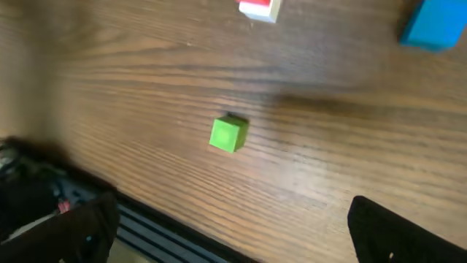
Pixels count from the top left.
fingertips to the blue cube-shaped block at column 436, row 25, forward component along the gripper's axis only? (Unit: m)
Roughly 0.092 m.
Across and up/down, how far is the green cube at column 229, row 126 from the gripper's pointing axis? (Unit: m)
Go 0.005 m left and 0.024 m down.
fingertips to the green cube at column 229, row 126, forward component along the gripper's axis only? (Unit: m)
Roughly 0.122 m.
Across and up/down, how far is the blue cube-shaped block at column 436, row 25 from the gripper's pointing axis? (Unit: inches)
Move 4.9 in right and 2.5 in up.
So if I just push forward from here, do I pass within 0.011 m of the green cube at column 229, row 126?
Nope
